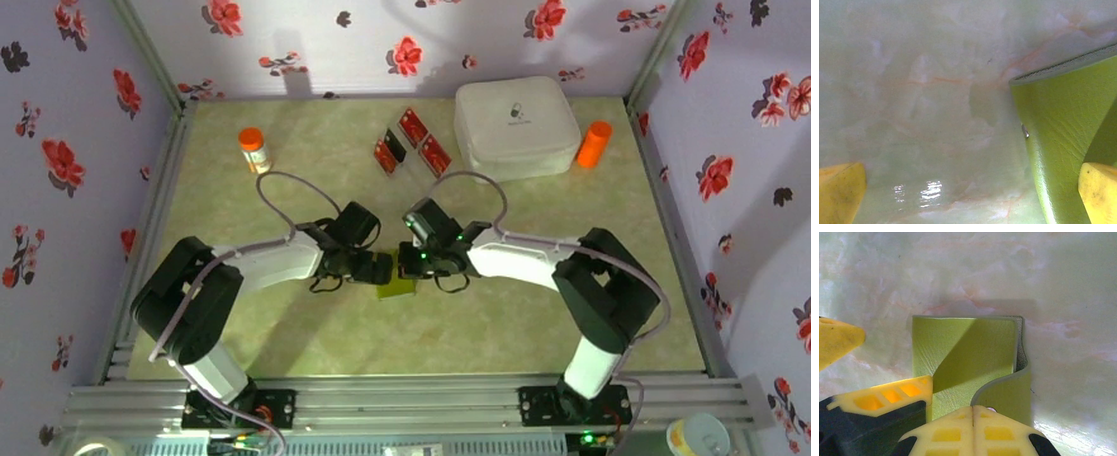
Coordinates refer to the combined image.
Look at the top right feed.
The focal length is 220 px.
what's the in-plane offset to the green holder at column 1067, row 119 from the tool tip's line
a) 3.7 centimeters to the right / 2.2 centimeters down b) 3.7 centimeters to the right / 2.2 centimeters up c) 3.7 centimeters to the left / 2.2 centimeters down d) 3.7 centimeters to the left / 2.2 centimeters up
b)
